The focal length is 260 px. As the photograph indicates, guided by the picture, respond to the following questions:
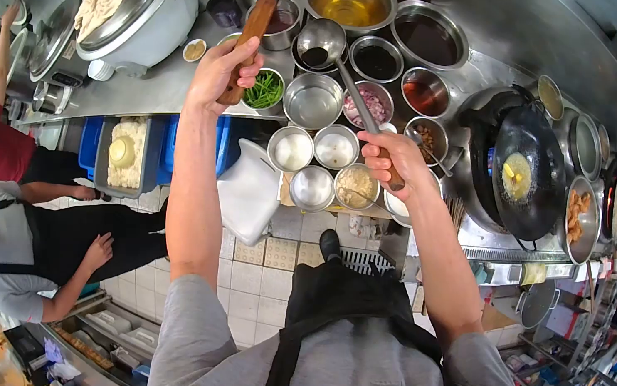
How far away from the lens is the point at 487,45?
0.774 metres

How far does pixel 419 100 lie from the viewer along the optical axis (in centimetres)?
70.5

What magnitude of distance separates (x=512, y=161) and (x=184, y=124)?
3.205ft

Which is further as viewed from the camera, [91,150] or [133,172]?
[91,150]

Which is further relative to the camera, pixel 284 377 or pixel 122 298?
pixel 122 298

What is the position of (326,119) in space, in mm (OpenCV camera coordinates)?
(52, -211, 718)

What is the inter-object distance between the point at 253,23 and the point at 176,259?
422 millimetres

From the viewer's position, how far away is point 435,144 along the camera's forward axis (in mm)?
706

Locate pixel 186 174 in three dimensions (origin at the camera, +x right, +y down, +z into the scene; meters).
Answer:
(-0.180, -0.028, 0.348)

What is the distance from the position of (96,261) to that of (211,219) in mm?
674

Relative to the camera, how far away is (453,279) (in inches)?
13.29

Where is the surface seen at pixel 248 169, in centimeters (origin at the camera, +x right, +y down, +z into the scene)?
(-25.0, -10.0, 105.3)

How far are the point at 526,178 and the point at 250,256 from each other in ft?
4.877

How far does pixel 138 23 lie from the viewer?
0.462 meters

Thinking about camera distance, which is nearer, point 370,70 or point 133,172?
point 370,70

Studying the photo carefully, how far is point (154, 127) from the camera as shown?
0.866m

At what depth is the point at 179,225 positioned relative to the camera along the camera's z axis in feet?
1.159

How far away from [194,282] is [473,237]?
896mm

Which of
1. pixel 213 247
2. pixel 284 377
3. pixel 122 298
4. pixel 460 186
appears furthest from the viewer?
pixel 122 298

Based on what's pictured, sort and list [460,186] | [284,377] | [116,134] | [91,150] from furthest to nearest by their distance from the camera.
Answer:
[91,150]
[116,134]
[460,186]
[284,377]

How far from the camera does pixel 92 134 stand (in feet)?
3.564

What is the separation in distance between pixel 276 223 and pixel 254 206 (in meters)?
0.504

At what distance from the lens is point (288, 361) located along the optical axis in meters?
0.250
